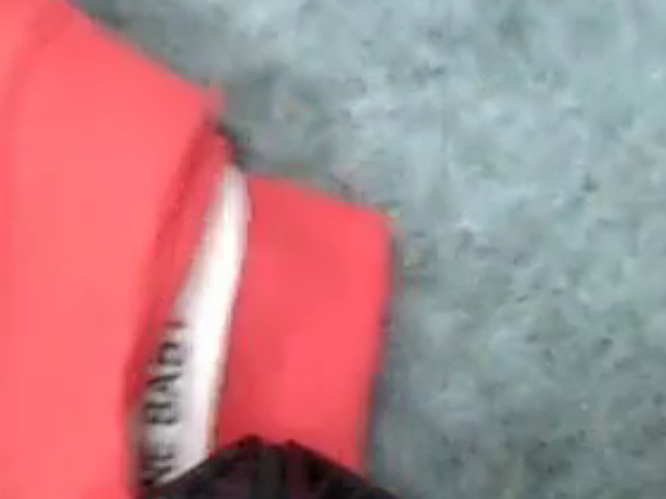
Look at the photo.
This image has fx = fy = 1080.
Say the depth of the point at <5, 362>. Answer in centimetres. Maybe 12.6 centimetres.
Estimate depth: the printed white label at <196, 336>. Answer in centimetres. It's about 12.3 centimetres away.
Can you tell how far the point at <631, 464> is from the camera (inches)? Maybe 5.2 inches.
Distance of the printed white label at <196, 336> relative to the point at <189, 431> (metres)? approx 0.012 metres
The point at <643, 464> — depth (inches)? About 5.2 inches from the camera.
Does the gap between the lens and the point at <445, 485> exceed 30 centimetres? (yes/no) No.
